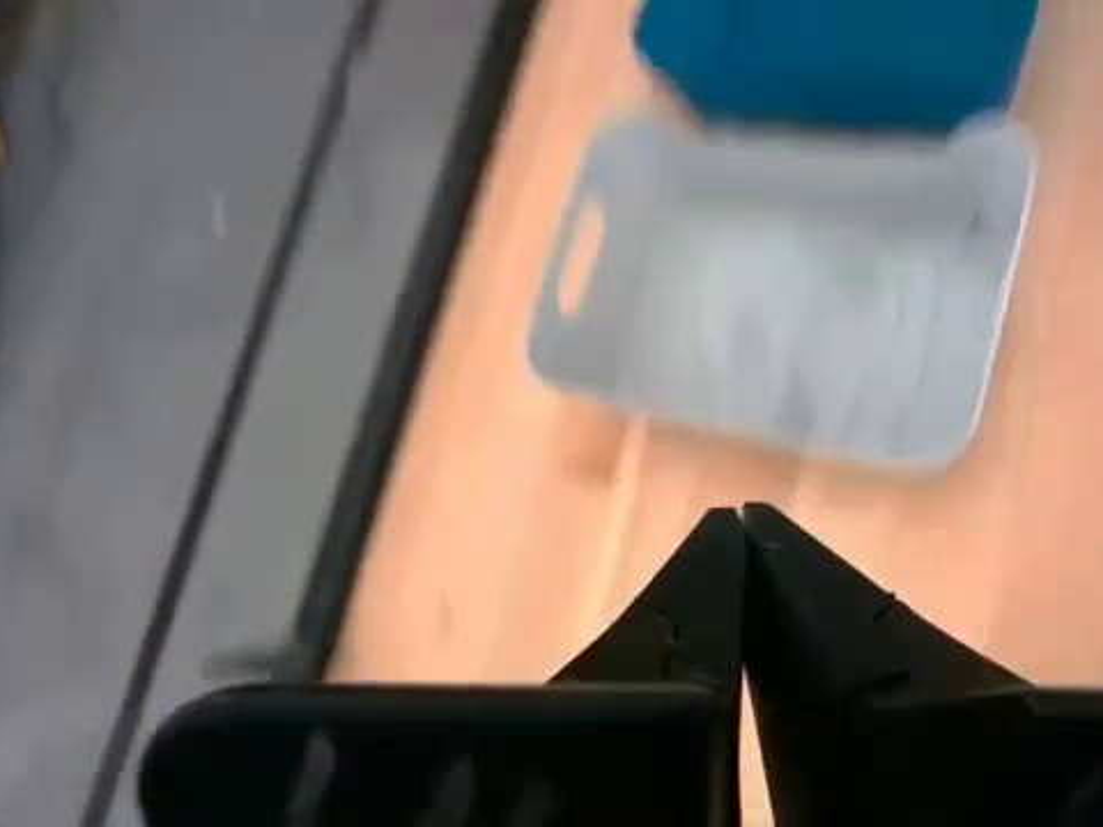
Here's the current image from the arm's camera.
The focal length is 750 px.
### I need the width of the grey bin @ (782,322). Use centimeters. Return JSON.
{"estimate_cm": 14.2}

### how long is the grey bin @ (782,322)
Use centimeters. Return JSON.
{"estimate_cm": 20.7}

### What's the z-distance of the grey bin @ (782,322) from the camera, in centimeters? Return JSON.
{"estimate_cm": 37.5}

